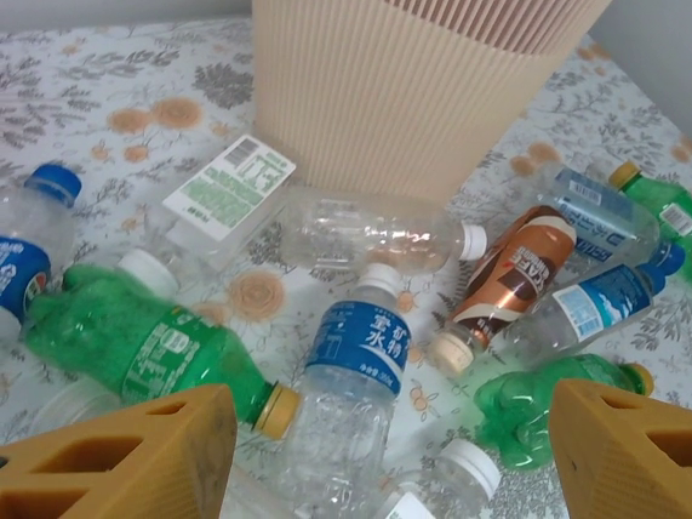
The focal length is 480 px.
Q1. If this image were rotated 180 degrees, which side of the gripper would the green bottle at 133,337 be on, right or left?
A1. right

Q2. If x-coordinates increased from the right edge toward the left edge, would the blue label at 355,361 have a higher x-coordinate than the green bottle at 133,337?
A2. no

